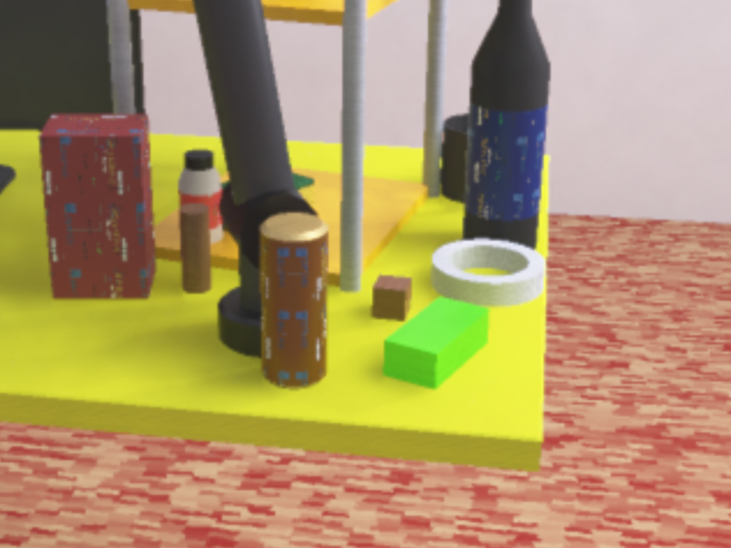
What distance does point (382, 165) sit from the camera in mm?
1565

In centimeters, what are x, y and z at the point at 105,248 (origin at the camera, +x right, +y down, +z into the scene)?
(-23.6, -2.3, 117.4)

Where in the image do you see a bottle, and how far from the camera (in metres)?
[507,114], 1.246 metres

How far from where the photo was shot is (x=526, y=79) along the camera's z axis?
123.5cm

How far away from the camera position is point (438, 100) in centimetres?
141.8

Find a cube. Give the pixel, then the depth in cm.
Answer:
(392, 297), 115.7 cm

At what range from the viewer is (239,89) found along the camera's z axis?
3.309 ft

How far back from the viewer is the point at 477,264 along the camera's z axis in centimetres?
127.8

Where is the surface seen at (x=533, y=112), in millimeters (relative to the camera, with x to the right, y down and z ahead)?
(159, -154, 1251)

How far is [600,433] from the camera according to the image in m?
2.702

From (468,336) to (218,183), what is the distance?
33.0cm

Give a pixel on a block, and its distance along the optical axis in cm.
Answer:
(436, 343), 105.1 cm

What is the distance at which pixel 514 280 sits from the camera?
1.192 m

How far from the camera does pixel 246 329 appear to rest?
1080 mm
